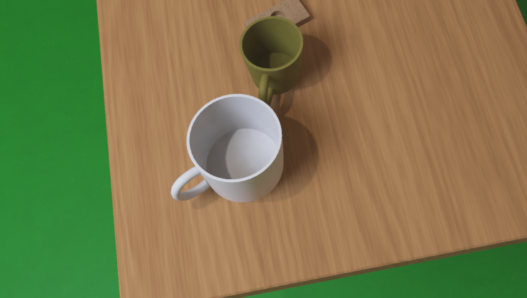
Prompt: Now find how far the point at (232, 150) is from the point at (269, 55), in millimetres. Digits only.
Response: 130

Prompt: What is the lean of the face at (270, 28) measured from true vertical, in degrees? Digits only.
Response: 5

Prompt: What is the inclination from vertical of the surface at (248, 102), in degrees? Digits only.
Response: 2

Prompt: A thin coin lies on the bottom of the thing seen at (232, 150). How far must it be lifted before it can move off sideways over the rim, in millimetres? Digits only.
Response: 75

